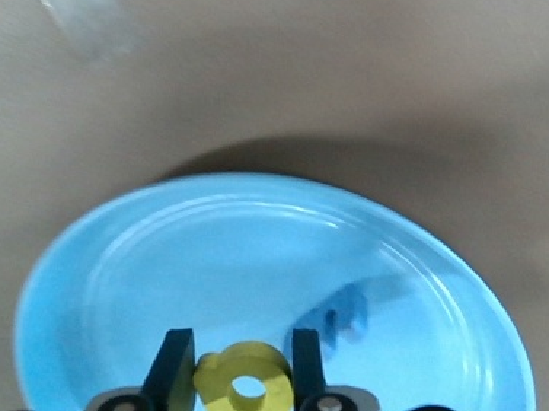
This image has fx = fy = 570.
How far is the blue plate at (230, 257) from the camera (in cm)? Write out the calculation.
True span ≈ 17.0 cm
Edge pixels: (24, 293), (510, 321)
Span in the image = sqrt((510 - 24)^2 + (321 - 293)^2) = 487 px
Distance from the camera = focal length * true span / span in the image = 570 * 17.0 / 487 = 19.9 cm
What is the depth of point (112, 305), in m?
0.22
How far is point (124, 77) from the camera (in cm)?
19.5
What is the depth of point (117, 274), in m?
0.22
